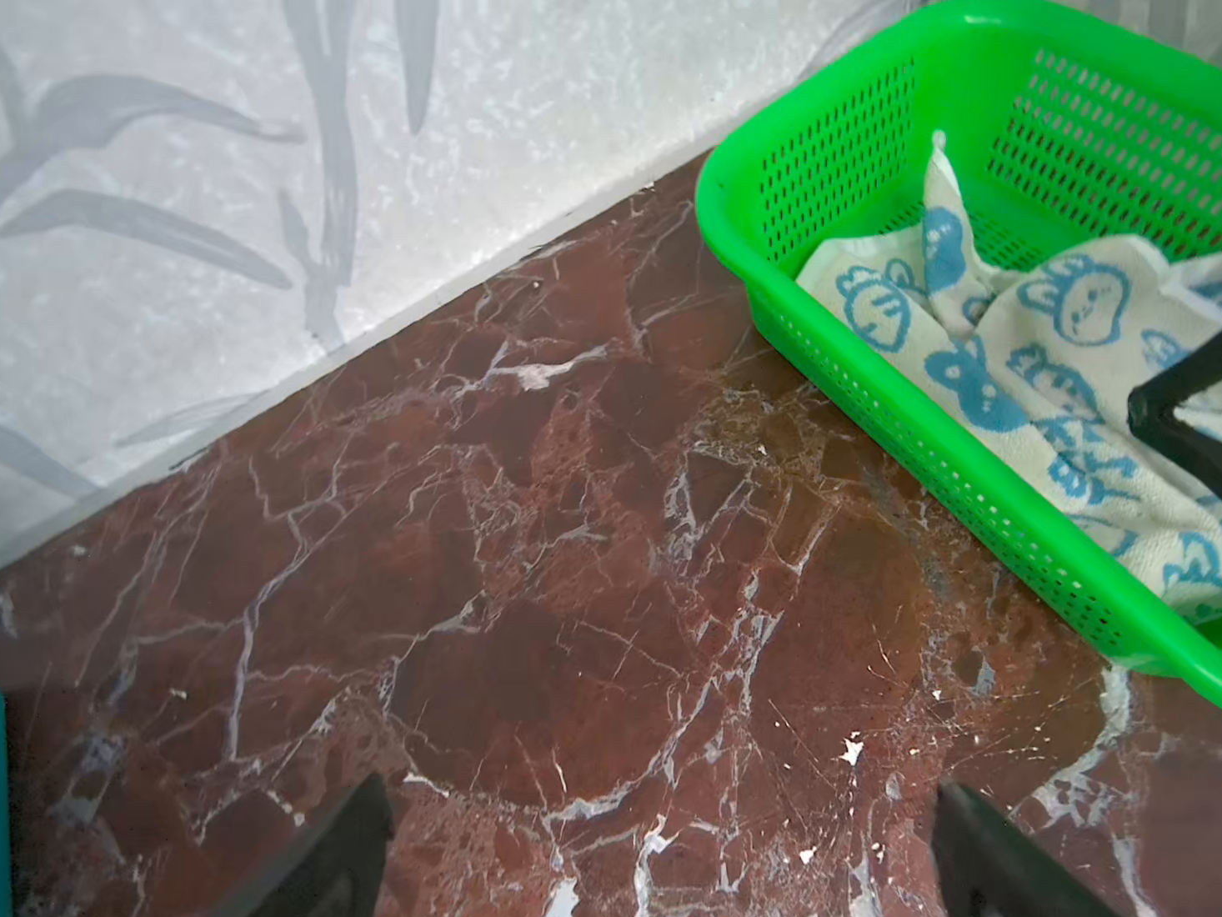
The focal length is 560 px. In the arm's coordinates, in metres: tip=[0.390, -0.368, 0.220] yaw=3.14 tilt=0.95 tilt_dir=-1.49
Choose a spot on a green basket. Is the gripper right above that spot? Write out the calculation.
Green basket: pixel (838, 157)
Going straight down, the gripper lands at: (702, 814)
Offset right in the image ≈ 0.108 m
Offset up in the image ≈ 0.352 m
Image right, in the arm's axes = (cos(yaw), sin(yaw)) = (cos(3.14), sin(3.14)) = (-1.000, 0.002)
Image up, in the arm's axes = (-sin(yaw), cos(yaw)) = (-0.002, -1.000)
Move = offset right × image right + offset up × image up = 0.108 × (-1.000, 0.002) + 0.352 × (-0.002, -1.000) = (-0.109, -0.352) m
New position = tip + move = (0.390, -0.368) + (-0.109, -0.352) = (0.281, -0.720) m
Length of the move = √((-0.109)² + (-0.352)²) = 0.368 m
Lined up (within 0.02 m)? 0.368 ≥ 0.02, so no
